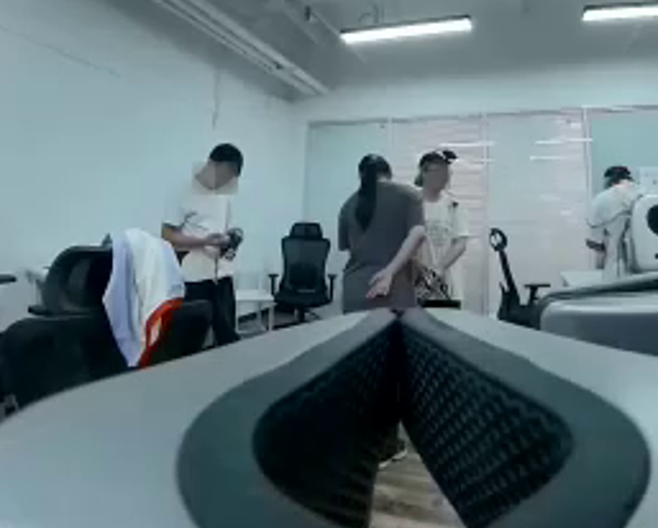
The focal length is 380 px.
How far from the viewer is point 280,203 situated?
14.762 ft

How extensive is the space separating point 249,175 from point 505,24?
10.772ft

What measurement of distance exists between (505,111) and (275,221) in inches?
111.27

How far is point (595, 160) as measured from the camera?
3208mm

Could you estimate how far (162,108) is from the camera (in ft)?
9.577

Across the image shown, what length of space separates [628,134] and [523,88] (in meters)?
1.207

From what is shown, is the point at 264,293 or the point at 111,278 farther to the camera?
the point at 264,293

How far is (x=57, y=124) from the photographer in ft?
7.216

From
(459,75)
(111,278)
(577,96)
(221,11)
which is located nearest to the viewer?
(111,278)

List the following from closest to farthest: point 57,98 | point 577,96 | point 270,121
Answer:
point 57,98 < point 577,96 < point 270,121

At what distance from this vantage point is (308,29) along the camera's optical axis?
11.767 ft

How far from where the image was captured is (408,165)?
4.020m

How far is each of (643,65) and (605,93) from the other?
561 millimetres

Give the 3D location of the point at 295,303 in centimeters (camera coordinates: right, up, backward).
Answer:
(-29.6, -35.7, -362.2)

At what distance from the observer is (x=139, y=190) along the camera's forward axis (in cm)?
290.9

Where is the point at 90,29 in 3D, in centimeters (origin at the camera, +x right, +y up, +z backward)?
(-173.4, 146.8, -218.2)

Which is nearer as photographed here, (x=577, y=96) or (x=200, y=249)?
(x=200, y=249)

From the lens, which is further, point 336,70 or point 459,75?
point 336,70

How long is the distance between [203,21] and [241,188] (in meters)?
1.715

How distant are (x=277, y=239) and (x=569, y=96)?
3.583m

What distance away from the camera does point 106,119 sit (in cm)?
250.6

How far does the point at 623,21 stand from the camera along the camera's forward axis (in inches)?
110.27

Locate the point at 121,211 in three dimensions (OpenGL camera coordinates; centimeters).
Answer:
(-154.7, 31.3, -279.8)
